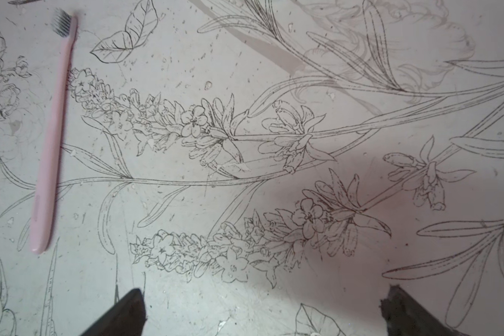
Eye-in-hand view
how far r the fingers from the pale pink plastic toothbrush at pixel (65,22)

approx 254mm

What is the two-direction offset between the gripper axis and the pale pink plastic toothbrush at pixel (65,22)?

166mm to the left, then 91mm up

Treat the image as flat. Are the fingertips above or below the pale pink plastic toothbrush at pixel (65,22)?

below

